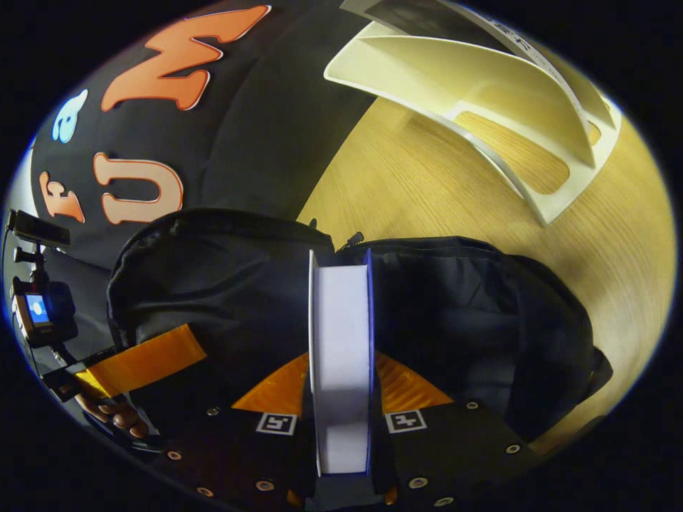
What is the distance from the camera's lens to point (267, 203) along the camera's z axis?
25.49 inches

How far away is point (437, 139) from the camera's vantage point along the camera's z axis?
26.9 centimetres

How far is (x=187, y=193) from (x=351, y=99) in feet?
1.66

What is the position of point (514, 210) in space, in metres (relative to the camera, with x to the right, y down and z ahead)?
(0.170, -0.052, 0.176)

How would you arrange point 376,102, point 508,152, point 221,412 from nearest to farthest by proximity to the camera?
point 221,412
point 508,152
point 376,102

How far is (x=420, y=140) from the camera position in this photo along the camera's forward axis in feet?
0.98

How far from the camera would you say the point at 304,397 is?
8.8 cm

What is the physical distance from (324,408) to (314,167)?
0.61 metres

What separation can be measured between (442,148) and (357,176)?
20.9 centimetres

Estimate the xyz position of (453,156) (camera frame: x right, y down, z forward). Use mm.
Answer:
(144, -145, 245)

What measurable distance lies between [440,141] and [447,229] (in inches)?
5.85

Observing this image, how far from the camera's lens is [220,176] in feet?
1.67

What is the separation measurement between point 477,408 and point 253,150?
611mm

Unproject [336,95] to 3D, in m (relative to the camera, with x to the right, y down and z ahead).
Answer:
(-0.007, -0.415, 0.402)

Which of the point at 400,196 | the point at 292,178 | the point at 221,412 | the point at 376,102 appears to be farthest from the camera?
the point at 292,178

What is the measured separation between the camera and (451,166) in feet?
0.81

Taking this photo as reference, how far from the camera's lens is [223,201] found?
1.912 ft

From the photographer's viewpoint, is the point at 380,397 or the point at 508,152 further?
the point at 508,152

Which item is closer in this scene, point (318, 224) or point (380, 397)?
point (380, 397)

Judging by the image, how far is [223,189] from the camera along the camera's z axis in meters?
0.55

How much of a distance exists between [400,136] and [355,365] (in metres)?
0.39

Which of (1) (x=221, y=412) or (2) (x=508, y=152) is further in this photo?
(2) (x=508, y=152)

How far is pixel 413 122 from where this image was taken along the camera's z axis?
31.3 centimetres
